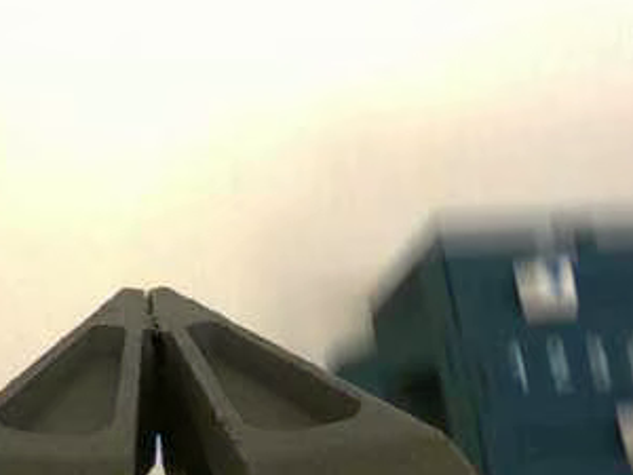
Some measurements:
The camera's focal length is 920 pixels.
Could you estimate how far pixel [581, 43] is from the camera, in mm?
543 mm

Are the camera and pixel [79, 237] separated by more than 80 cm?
nope

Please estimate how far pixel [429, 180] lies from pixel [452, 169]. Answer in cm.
1.4 cm

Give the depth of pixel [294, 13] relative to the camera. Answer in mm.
515 mm

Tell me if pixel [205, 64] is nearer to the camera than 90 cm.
yep

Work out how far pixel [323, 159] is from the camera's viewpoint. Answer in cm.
48.3 cm

